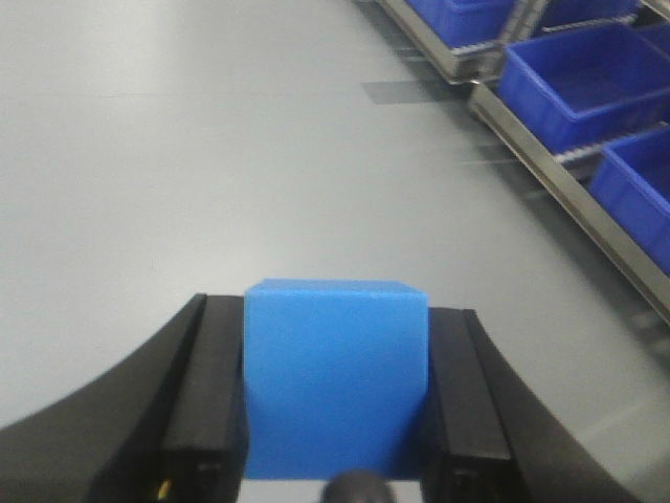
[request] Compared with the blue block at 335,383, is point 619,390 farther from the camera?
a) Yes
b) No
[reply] a)
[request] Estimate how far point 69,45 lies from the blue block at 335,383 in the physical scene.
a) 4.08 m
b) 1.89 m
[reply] b)
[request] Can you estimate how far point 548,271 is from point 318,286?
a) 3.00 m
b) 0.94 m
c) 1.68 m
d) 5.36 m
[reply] c)
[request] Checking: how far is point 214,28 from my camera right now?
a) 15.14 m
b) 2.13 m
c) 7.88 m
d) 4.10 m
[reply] b)
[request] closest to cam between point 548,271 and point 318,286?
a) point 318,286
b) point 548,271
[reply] a)
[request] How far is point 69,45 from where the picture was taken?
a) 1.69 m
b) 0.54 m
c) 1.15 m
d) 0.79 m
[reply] a)
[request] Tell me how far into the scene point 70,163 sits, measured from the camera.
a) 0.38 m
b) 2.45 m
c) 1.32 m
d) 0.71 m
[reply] c)
